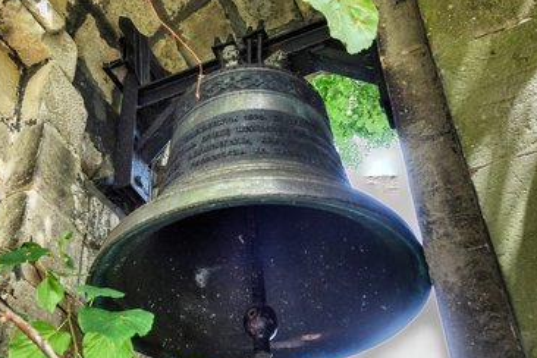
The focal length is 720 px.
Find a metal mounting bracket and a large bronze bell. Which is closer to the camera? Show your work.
Metal mounting bracket: pixel (167, 88), depth ≈ 203.0 cm
Large bronze bell: pixel (260, 238), depth ≈ 162.1 cm
Depths: 162.1 < 203.0
Closer: large bronze bell
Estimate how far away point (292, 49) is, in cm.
178.5
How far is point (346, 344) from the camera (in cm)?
147.3
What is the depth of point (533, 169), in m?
1.050
